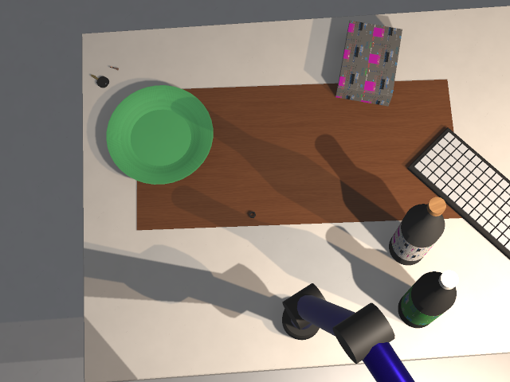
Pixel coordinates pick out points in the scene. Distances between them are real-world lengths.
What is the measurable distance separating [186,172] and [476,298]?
2.141 feet

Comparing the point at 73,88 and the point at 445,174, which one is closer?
the point at 445,174

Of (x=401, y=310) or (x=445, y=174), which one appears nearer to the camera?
(x=401, y=310)

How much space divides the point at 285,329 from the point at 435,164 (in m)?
0.48

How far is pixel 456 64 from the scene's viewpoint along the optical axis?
1824 millimetres

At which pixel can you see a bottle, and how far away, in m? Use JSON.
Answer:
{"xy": [417, 231], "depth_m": 1.489}

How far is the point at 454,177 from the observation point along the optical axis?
5.661 feet

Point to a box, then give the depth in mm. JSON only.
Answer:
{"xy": [369, 63], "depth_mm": 1763}

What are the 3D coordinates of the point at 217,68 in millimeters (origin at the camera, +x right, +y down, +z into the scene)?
(-83, -275, 1823)

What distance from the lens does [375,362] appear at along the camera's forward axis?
1124 millimetres

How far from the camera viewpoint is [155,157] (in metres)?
1.75

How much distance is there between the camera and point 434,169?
68.03 inches

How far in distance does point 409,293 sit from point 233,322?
14.30 inches

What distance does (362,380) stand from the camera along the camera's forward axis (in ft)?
7.51

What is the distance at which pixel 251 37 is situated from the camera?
184.7 cm

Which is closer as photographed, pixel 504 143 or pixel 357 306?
pixel 357 306

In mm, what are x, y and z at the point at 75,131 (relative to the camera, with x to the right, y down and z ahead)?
(-557, -184, 2525)

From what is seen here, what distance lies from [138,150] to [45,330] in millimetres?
832

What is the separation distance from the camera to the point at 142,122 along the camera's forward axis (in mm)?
1777
